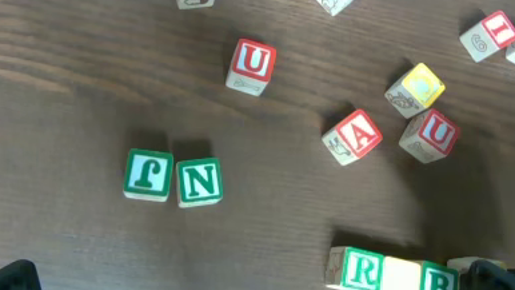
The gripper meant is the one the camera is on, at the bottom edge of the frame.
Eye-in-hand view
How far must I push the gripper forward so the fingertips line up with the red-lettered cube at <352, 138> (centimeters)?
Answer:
about 22.5 centimeters
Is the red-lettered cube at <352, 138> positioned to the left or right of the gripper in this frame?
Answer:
right
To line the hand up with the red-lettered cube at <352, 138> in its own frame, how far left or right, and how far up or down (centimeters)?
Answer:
8.1 centimeters right / 7.7 centimeters down
